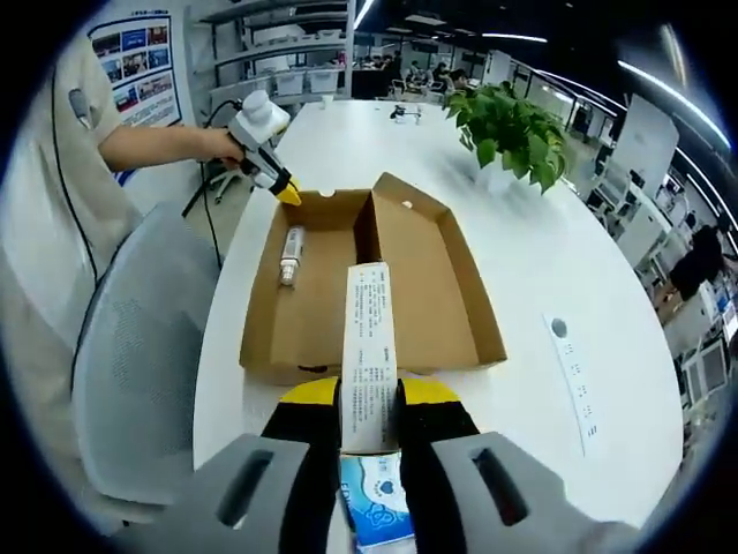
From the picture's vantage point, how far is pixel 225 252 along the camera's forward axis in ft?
4.818

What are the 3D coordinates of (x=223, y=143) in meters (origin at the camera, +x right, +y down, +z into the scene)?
(-0.210, -0.185, 0.265)

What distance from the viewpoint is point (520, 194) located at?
626 mm

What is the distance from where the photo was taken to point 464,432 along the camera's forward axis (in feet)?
0.209

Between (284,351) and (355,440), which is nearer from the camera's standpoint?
(355,440)

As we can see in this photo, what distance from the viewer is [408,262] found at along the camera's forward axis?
0.333 meters

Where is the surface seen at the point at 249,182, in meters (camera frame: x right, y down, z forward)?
(-1.154, -0.864, 2.014)

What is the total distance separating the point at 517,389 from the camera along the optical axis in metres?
0.273

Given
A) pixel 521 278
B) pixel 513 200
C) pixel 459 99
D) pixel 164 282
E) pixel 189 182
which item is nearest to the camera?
pixel 164 282

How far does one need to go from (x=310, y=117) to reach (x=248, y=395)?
123.0 centimetres

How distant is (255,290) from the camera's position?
0.267 m

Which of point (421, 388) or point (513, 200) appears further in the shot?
point (513, 200)

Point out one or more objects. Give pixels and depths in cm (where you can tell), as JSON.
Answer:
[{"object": "potted plant", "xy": [513, 133], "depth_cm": 42.6}, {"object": "small white tube", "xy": [292, 257], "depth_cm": 36.8}, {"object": "shoe box", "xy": [431, 287], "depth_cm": 33.1}, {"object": "flat packet", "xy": [369, 357], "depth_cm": 12.0}, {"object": "white table", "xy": [575, 266], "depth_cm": 44.3}, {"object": "grey chair", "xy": [138, 369]}]

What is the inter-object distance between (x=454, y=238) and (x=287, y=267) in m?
0.285

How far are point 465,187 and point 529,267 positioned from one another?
0.965ft

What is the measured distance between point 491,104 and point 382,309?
1.828 ft

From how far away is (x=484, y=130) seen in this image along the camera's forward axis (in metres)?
0.469

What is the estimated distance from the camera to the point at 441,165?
0.685m
